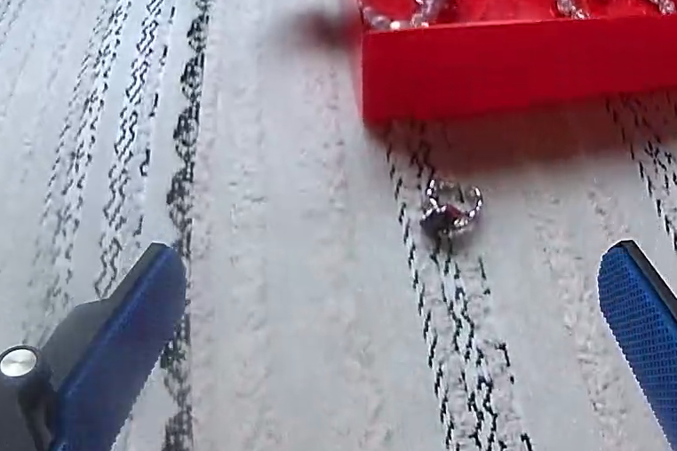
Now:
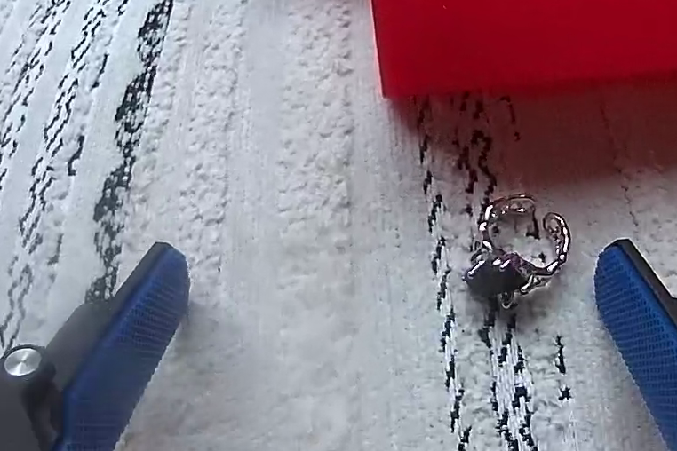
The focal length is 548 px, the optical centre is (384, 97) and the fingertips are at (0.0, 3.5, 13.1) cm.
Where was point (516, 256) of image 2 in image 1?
[449, 206]
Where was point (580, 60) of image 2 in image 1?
[487, 96]
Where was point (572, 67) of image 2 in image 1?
[483, 100]
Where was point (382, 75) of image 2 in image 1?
[363, 110]
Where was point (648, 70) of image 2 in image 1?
[534, 101]
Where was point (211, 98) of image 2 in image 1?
[245, 124]
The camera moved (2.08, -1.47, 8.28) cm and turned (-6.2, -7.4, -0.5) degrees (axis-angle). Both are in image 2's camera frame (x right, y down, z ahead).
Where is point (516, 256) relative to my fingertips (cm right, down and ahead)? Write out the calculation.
Match in image 1: (449, 206)
Lens distortion: small
Corrected for the turn = (449, 206) rotated by (6.2, 7.4, 0.5) degrees = (520, 148)
Disparity in y = 148 − 256 = -108 px
Pixels from centre = 148 − 97 = 51 px
Depth = (focal length × move down − pixels from centre × move ahead) / disparity = (548 × (-1.47) − 51 × 8.28) / (-108) = (-805.56 − 422.28) / (-108) = -1227.84 / (-108) = 11.4 cm
Right of the camera ≈ 2.9 cm
Down from the camera ≈ 3.5 cm
From the fingertips = (right, down, depth) − fingertips = (2.9, 3.5, 11.4) − (0.0, 3.5, 13.1) = (2.9, 0.0, -1.7) cm
If I closed now, would that point be between the fingertips? maybe
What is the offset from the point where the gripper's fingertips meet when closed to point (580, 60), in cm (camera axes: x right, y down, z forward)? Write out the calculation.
Match in image 1: (487, 96)
Lens distortion: small
Corrected for the turn = (487, 96) rotated by (6.2, 7.4, 0.5) degrees = (564, 37)
Disparity in y = 37 − 60 = -23 px
Pixels from centre = 37 − 97 = -60 px
Depth = (focal length × move down − pixels from centre × move ahead) / disparity = (548 × (-1.47) − (-60) × 8.28) / (-23) = (-805.56 − (-496.8)) / (-23) = -308.76 / (-23) = 13.4 cm
Right of the camera ≈ 5.0 cm
Down from the camera ≈ -1.0 cm
From the fingertips = (right, down, depth) − fingertips = (5.0, -1.0, 13.4) − (0.0, 3.5, 13.1) = (5.0, -4.5, 0.3) cm
If I closed now, would that point be between the fingertips? no
